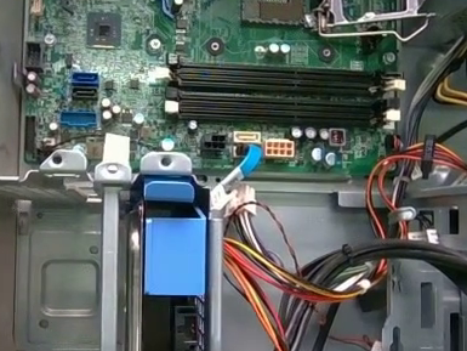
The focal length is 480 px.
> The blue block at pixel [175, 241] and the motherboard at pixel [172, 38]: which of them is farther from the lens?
the motherboard
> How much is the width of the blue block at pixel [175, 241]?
2.1 centimeters
